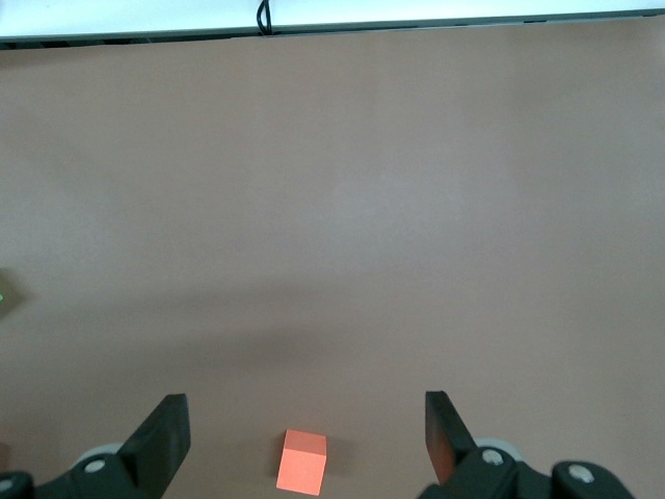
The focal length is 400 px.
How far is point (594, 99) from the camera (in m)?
0.615
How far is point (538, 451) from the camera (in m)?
0.630
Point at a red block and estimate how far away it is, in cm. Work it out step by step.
Location: (303, 454)
Endpoints: (282, 458), (324, 466)
Apparent size = √((324 - 282)² + (466 - 458)²) = 43 px
Real size ≈ 6.1 cm
Distance from the camera = focal length × real size / apparent size = 400 × 6.1 / 43 = 56.7 cm
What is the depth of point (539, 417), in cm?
62.8
